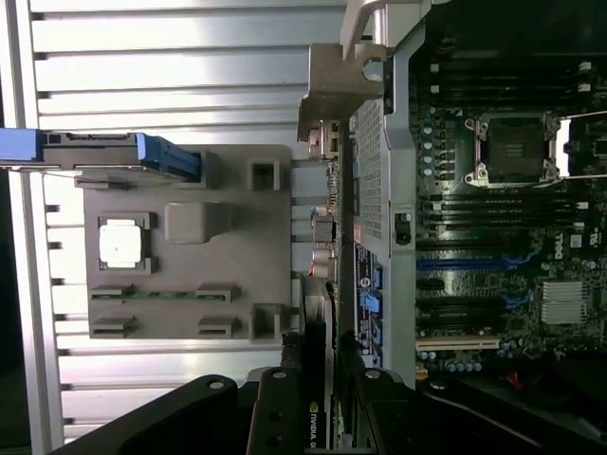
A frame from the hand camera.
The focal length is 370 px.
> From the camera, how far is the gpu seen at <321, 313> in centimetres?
14.3 cm
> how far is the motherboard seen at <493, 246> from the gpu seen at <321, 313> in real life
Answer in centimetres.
30.6 cm
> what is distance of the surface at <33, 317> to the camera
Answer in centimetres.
40.9 cm
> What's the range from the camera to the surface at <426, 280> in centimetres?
38.7 cm
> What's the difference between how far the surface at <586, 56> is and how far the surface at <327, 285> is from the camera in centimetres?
21.4 cm
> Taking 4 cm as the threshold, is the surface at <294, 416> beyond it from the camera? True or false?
true
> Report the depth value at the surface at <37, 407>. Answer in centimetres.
41.5 cm
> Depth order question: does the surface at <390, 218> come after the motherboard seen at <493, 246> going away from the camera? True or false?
false
